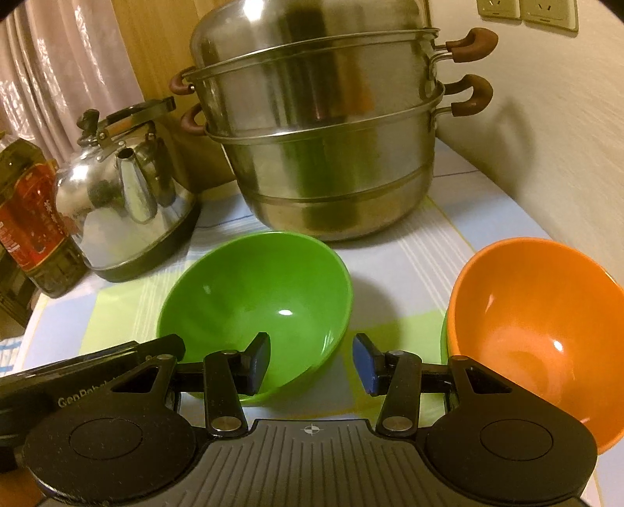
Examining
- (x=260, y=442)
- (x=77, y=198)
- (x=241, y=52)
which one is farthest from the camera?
(x=77, y=198)

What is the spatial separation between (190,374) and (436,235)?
1.025 feet

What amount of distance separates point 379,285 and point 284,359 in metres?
0.122

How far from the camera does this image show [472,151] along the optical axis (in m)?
0.416

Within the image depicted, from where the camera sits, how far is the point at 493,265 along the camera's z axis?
0.170 meters

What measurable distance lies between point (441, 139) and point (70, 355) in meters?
0.747

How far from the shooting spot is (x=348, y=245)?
0.338 metres

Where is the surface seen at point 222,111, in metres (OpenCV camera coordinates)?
(-0.085, -0.155, 0.246)

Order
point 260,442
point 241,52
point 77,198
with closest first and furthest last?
point 260,442, point 241,52, point 77,198

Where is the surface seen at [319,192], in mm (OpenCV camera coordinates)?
(9, -75, 277)

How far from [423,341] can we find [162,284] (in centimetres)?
33.4

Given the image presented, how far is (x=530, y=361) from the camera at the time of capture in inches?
6.72

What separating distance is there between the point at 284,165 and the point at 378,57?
0.435 feet

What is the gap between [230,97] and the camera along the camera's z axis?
22.8 cm

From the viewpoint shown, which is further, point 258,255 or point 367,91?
point 258,255

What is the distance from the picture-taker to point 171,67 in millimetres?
351

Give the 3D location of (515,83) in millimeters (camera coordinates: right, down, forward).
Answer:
(271, -245, 251)

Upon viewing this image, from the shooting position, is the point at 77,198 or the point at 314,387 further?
the point at 77,198

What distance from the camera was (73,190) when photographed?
0.961 ft

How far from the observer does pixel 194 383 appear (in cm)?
8.4

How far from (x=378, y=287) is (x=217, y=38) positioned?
0.966ft

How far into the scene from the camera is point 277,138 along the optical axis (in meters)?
0.238

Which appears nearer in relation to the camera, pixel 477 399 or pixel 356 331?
pixel 477 399
